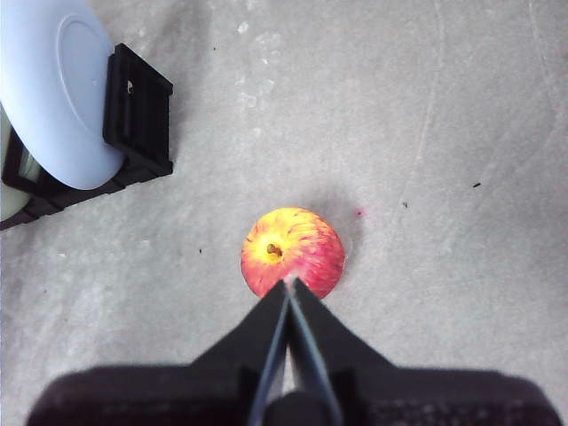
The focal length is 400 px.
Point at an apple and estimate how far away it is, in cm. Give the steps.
Location: (290, 243)
Endpoints: (242, 251), (344, 253)
Apparent size = √((344 − 242)² + (253 − 251)²) = 102 px
Actual size ≈ 7.6 cm
Depth = focal length × actual size ÷ apparent size = 400 × 7.6 ÷ 102 = 29.8 cm
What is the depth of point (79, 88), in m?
0.35
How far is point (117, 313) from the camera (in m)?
0.41
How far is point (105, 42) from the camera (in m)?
0.42
